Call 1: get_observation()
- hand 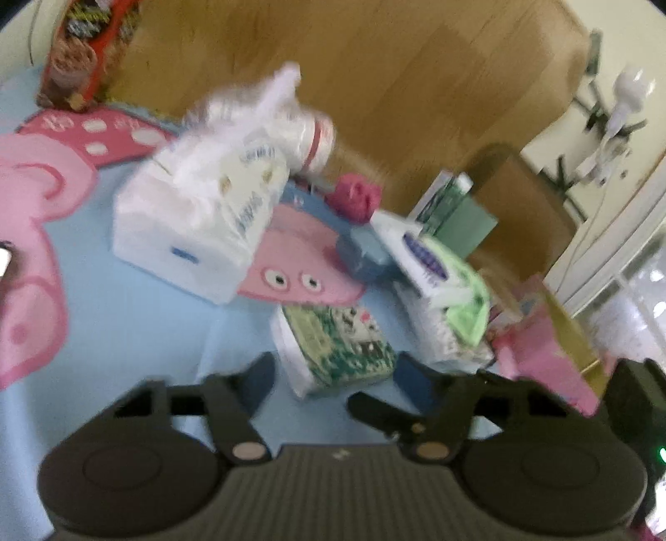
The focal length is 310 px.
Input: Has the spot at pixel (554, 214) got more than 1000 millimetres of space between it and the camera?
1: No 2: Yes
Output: 1
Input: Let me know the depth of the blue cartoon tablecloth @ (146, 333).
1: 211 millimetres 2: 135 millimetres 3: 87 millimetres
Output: 2
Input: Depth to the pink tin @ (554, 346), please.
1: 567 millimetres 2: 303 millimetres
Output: 2
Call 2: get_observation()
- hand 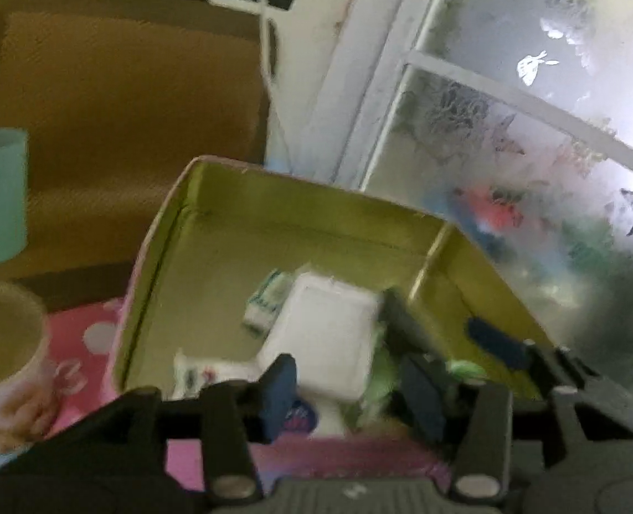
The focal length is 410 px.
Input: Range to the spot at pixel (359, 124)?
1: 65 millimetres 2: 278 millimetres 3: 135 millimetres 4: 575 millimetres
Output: 4
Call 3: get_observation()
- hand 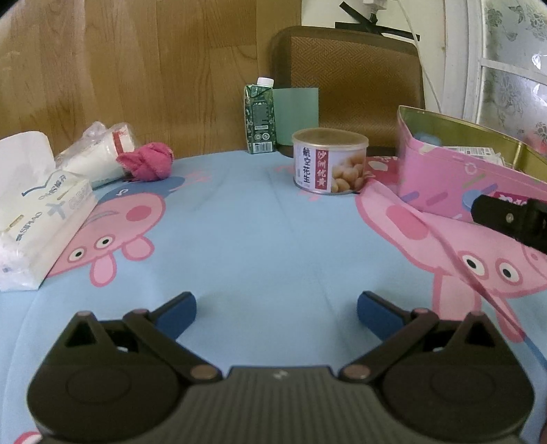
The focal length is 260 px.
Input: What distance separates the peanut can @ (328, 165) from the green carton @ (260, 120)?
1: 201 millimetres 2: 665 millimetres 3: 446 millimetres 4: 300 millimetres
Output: 1
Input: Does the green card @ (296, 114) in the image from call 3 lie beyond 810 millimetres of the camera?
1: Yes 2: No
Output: 2
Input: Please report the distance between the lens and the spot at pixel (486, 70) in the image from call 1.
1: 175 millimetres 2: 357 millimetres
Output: 2
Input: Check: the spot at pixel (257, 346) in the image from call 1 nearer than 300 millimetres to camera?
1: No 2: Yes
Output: 2
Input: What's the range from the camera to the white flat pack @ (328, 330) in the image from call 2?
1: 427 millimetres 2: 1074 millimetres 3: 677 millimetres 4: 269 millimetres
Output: 4
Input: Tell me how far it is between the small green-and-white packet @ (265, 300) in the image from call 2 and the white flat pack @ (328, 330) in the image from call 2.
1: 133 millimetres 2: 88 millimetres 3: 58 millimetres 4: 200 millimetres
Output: 3
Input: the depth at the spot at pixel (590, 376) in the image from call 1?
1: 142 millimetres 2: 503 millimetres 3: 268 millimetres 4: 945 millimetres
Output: 2
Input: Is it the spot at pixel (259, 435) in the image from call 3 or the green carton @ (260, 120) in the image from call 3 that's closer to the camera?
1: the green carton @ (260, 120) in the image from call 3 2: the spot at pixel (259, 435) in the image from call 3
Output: 2
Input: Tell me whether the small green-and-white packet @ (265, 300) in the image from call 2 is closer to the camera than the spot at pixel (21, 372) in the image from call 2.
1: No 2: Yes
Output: 1
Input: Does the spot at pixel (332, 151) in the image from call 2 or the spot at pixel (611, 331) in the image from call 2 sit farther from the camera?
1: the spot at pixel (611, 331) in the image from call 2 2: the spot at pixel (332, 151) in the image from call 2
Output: 2
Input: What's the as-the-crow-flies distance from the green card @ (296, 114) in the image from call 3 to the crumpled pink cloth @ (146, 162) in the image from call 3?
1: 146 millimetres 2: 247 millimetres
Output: 2
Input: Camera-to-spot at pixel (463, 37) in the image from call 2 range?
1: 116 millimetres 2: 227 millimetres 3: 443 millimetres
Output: 3
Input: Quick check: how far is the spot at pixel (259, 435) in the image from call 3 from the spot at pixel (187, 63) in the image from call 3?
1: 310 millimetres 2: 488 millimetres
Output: 2
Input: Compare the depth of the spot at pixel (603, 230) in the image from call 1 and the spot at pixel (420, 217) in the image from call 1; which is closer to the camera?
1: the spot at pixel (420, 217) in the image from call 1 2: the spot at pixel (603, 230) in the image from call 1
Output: 1
